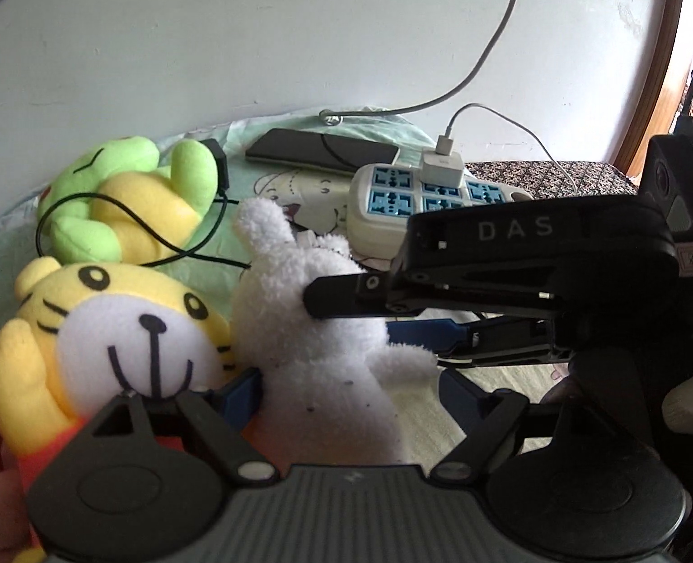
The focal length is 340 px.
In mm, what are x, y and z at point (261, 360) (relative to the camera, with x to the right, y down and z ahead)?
(-35, 33, 134)

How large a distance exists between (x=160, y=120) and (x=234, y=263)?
302mm

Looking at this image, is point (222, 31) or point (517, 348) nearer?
point (517, 348)

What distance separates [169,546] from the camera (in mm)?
35

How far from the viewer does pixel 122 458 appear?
0.05 meters

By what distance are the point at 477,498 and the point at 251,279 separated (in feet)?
0.39

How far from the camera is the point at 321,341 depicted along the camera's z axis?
13.2cm

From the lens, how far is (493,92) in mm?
526

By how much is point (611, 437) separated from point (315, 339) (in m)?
0.11

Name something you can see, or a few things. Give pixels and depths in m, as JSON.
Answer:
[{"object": "patterned blanket", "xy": [550, 180], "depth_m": 0.626}, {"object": "yellow tiger plush", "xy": [98, 334], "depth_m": 0.092}, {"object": "white plush rabbit", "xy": [320, 334], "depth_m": 0.132}, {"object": "dark phone", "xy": [322, 151], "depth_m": 0.346}]

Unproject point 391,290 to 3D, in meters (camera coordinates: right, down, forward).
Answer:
(0.014, 0.003, 0.106)

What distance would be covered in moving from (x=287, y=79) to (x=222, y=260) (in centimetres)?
31.8

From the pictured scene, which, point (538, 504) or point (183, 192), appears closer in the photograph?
point (538, 504)

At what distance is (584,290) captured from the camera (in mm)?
75

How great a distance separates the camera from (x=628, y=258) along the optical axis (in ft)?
0.19

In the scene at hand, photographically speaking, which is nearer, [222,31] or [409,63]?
[222,31]

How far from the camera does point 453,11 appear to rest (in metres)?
0.38

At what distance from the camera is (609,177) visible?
2.357ft
